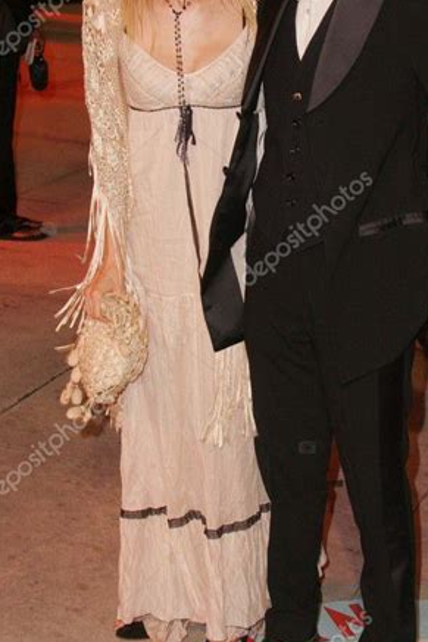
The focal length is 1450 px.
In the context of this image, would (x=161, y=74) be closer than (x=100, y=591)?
Yes

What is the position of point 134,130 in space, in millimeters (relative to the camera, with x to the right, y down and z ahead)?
(-196, -471, 3581)

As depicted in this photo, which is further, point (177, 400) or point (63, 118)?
point (63, 118)

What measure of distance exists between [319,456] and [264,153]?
2.39ft

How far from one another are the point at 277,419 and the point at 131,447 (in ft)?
1.70

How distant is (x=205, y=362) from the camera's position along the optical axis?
364 centimetres

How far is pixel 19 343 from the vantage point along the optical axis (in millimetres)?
6184

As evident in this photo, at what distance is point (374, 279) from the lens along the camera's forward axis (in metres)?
3.19

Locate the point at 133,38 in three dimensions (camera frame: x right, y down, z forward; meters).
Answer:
(-0.20, -0.68, 3.50)

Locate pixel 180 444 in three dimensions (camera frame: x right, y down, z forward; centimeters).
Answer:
(-9, 32, 373)

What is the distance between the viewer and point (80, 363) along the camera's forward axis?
11.8ft

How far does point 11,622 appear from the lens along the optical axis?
3999 mm

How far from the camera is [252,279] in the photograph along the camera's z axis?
3363 mm

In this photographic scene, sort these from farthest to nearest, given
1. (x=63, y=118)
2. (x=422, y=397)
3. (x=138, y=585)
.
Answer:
(x=63, y=118), (x=422, y=397), (x=138, y=585)

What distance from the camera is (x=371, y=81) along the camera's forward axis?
3.07m

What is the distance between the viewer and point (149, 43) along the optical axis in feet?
11.5

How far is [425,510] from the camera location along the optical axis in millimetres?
4665

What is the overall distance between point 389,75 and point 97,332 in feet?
3.23

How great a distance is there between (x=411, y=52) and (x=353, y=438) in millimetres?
873

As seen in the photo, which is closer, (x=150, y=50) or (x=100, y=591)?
(x=150, y=50)

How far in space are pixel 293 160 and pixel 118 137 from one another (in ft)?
1.90

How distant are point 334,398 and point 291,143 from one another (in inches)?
23.0

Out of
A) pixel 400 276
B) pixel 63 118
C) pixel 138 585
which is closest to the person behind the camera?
pixel 400 276
